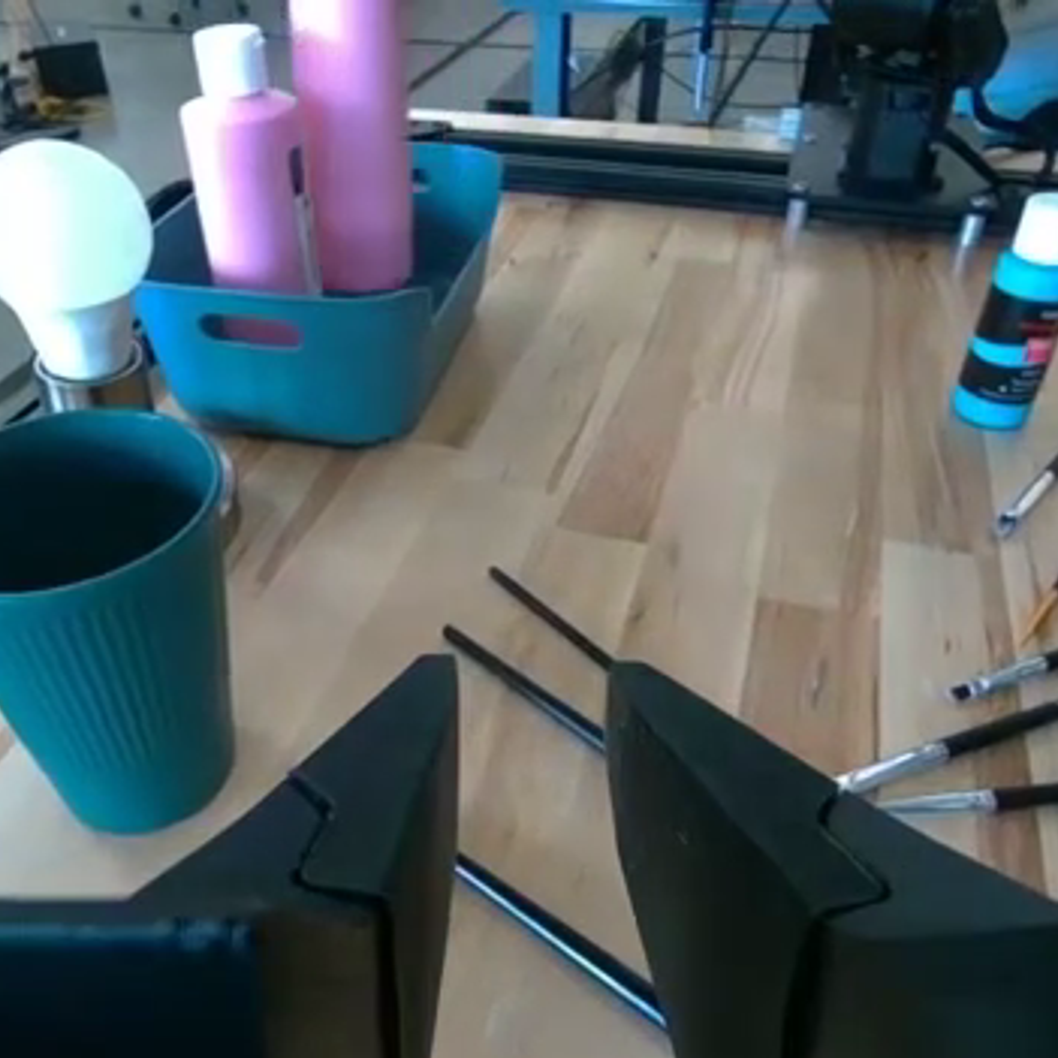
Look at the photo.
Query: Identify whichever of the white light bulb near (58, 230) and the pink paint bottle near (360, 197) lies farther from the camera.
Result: The pink paint bottle, by depth.
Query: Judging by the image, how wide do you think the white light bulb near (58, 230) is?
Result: Roughly 5.6 centimeters.
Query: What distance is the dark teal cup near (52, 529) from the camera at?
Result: About 28.3 centimeters from the camera.
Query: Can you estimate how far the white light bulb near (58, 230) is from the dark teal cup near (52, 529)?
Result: Roughly 9.7 centimeters in a straight line.
